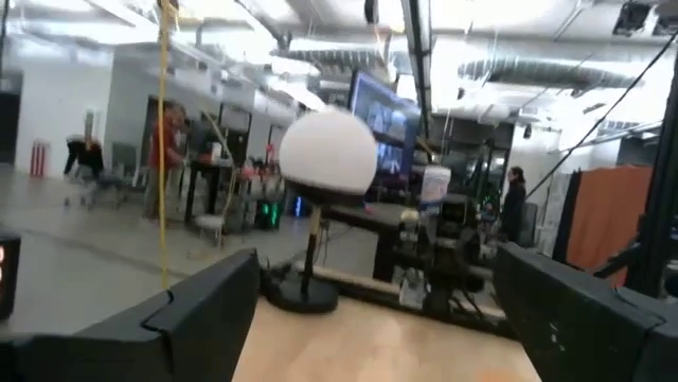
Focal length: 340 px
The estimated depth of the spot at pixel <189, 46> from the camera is 17.4 feet.
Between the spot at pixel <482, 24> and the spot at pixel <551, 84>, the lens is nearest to the spot at pixel <482, 24>.
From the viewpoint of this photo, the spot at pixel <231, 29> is 17.4 feet away.
